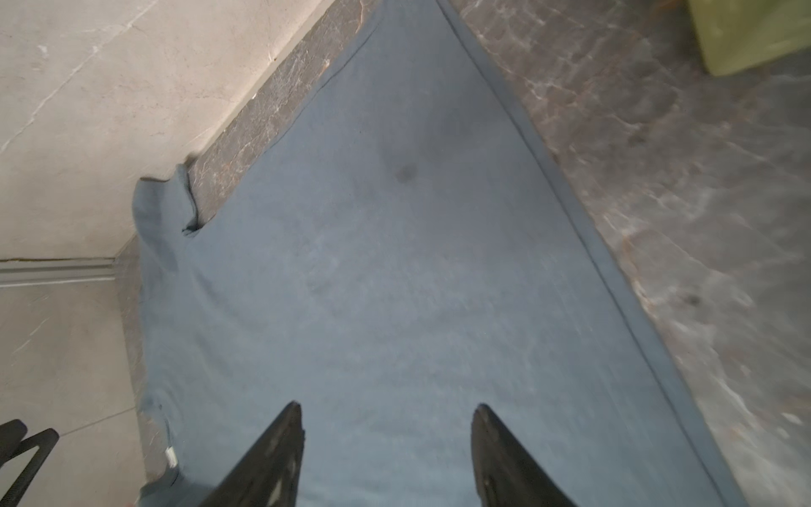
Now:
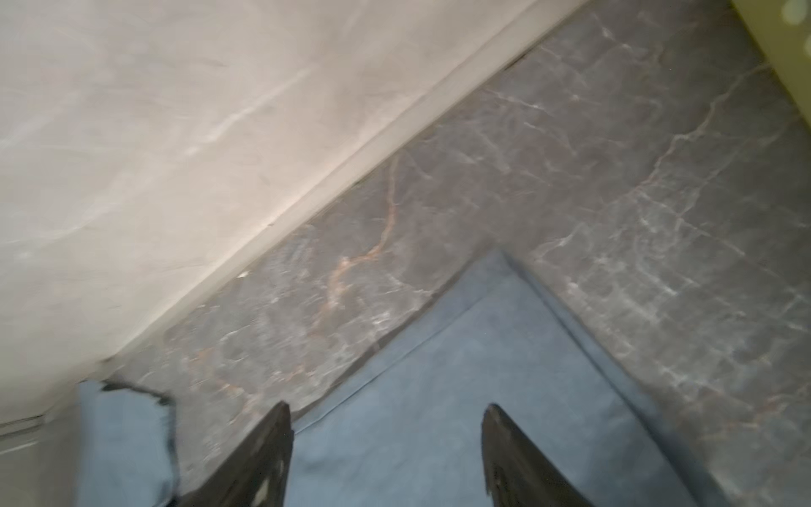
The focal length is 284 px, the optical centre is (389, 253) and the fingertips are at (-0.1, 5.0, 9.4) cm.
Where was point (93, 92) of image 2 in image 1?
out of view
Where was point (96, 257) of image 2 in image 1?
[144, 65]
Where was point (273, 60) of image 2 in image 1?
out of view
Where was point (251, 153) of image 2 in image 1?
out of view
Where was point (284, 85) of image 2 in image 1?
out of view
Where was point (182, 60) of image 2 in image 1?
out of view
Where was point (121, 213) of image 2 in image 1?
[160, 16]
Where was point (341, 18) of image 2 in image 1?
out of view
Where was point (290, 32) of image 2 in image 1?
out of view
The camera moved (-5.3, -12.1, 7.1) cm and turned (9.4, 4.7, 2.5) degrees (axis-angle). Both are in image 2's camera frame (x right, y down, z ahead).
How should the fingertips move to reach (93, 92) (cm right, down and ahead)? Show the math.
Match in image 1: out of view, so can't triangulate
Depth ≈ 12.7 cm
Right of the camera ≈ -13.3 cm
Down from the camera ≈ -6.8 cm
Offset = (right, down, depth) - fingertips = (-13.3, -6.8, 12.7) - (-0.1, 5.0, 9.4) = (-13.2, -11.8, 3.3) cm
Between the fingers? no
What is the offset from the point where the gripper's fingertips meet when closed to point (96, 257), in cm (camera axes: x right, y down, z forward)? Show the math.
Match in image 1: (144, 65)
Lens distortion: small, but non-square pixels can throw off triangulation
Depth ≈ 21.4 cm
Right of the camera = (x - centre x) × depth / focal length = (96 - 389) × 21.4 / 284 = -22.1 cm
Down from the camera = (y - centre y) × depth / focal length = (257 - 253) × 21.4 / 284 = 0.3 cm
Offset = (right, down, depth) - fingertips = (-22.1, 0.3, 21.4) - (-0.1, 5.0, 9.4) = (-22.0, -4.7, 12.0) cm
Between the fingers? no
